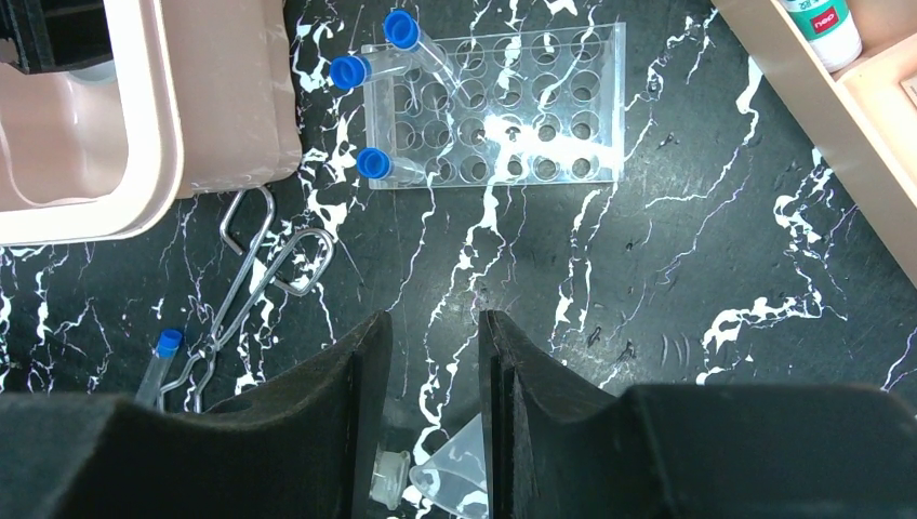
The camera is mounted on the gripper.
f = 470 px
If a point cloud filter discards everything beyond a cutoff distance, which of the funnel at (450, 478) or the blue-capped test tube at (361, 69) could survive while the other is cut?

the blue-capped test tube

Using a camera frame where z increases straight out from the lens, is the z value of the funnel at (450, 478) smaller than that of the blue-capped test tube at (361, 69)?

no

